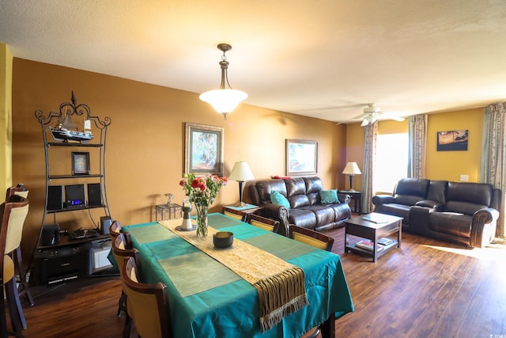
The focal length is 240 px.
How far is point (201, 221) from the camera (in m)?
2.023
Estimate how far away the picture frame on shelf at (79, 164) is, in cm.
288.1
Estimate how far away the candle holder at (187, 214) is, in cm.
221.3
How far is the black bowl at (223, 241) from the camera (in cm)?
177.1
